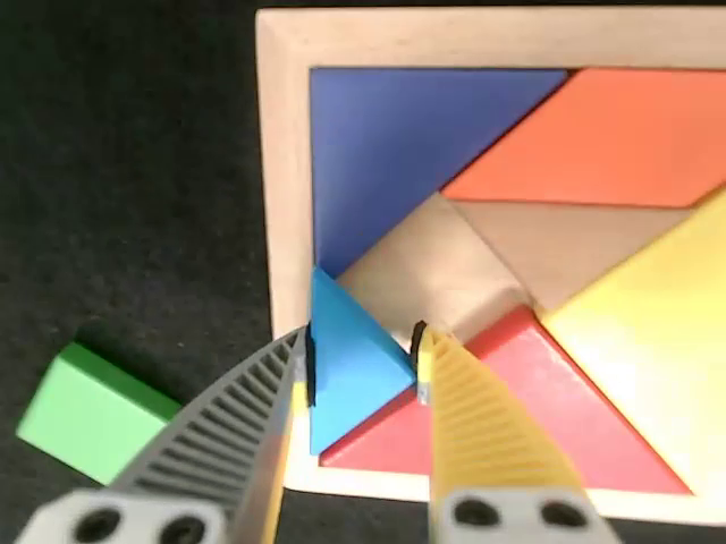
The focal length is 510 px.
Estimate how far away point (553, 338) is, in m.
0.12
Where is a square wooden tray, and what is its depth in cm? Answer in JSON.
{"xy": [284, 171], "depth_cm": 11.2}
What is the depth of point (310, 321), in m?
0.12
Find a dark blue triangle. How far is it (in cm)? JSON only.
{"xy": [387, 147], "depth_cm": 10.8}
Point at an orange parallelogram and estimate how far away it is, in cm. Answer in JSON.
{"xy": [590, 135], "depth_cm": 10.4}
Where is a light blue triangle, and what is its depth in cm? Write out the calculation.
Pixel: (346, 363)
Endpoints: (312, 361), (410, 361)
Span in the image = 410 - 312 = 98 px
Actual span: about 2.2 cm
Distance from the camera = focal length * actual span / span in the image = 510 * 2.2 / 98 = 11.4 cm
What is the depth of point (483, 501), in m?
0.07
